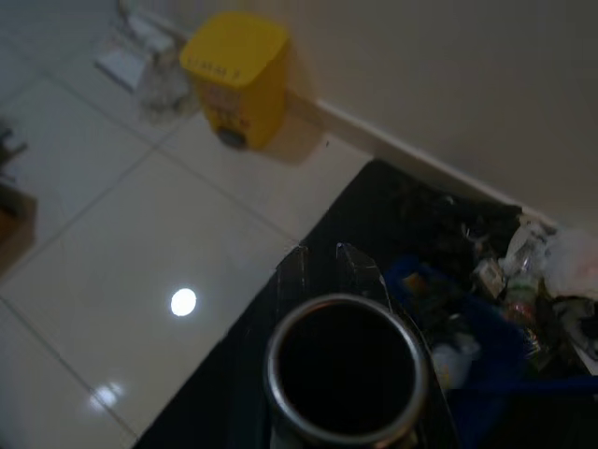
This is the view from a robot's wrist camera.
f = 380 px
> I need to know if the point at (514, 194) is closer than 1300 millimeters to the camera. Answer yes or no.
yes
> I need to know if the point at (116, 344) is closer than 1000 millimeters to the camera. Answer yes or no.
yes
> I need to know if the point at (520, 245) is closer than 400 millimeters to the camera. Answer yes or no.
no
